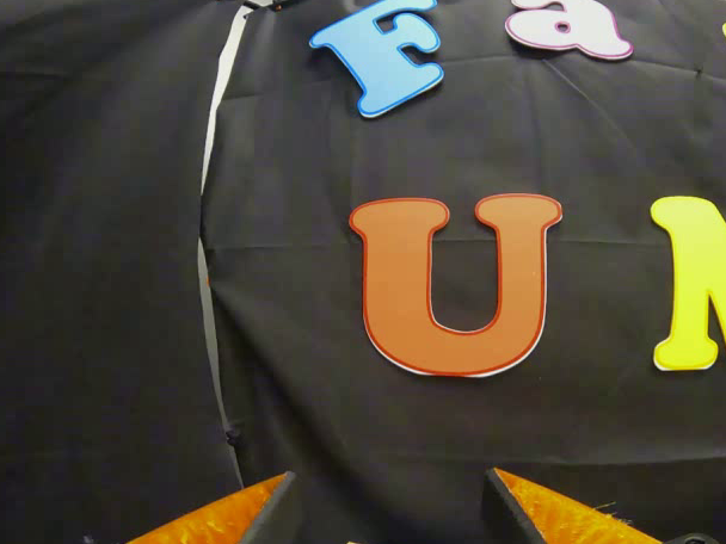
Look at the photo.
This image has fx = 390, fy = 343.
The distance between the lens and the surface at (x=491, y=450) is 18in.
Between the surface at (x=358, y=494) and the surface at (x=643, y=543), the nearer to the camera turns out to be the surface at (x=643, y=543).
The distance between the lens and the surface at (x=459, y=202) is 21in.
